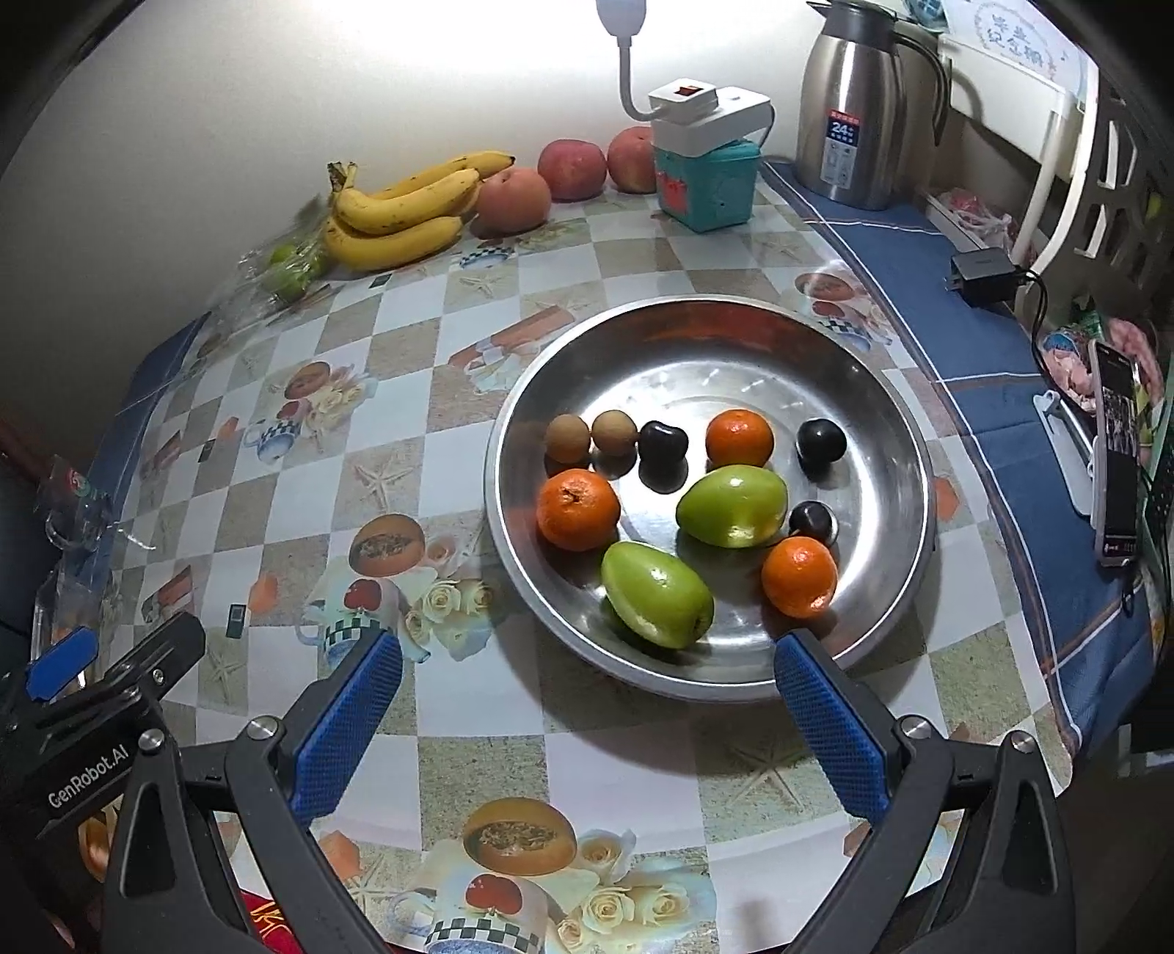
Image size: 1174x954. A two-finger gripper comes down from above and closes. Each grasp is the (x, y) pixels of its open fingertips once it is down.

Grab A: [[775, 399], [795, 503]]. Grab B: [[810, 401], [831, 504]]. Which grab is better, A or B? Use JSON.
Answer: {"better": "B", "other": "slips"}

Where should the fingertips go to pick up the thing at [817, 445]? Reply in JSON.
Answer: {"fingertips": [[800, 495], [827, 409]]}

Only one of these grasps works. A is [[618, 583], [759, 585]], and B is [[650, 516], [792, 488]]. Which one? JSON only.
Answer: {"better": "B", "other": "misses"}

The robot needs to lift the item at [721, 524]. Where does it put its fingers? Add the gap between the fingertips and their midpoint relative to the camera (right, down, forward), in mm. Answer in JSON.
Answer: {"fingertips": [[656, 511], [795, 514]], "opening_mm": 73, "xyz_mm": [71, 4, 217]}

